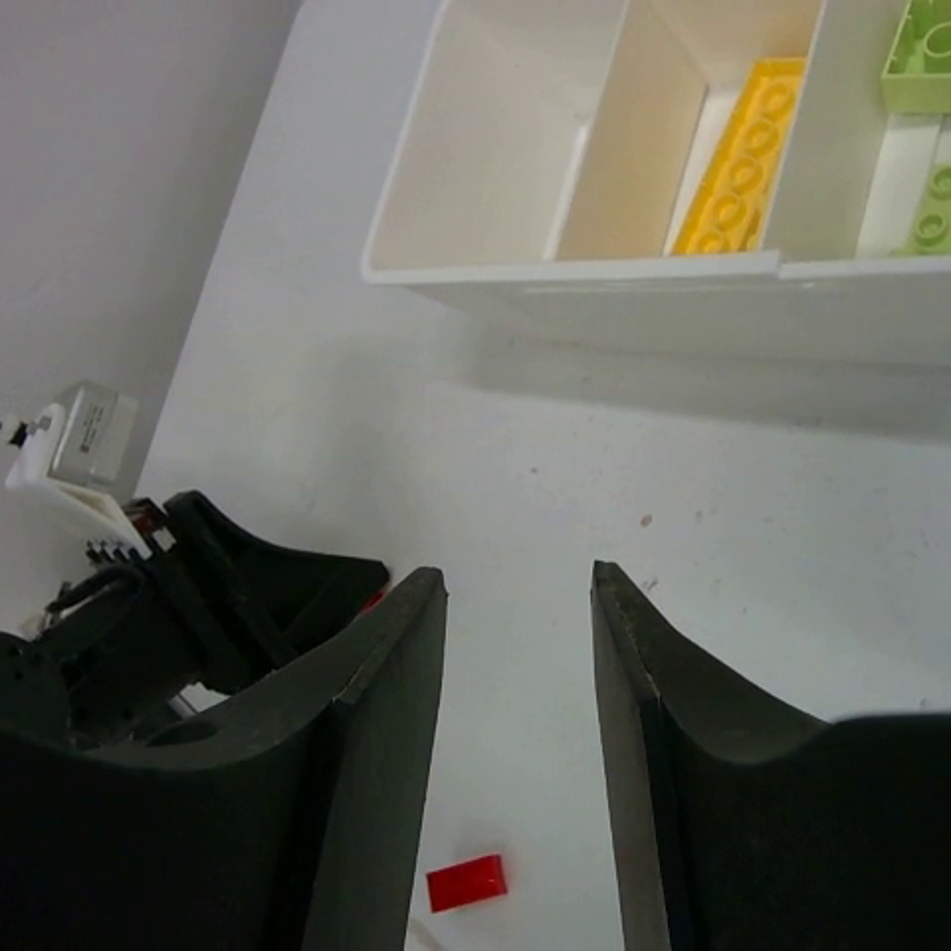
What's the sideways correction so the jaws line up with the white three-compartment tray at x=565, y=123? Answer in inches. 0.7 inches to the right
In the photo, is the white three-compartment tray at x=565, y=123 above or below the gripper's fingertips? Above
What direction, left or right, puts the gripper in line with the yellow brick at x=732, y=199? Right
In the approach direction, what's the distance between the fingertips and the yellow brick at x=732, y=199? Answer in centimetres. 20.6 centimetres
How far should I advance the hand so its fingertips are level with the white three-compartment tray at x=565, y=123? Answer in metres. 0.308 metres
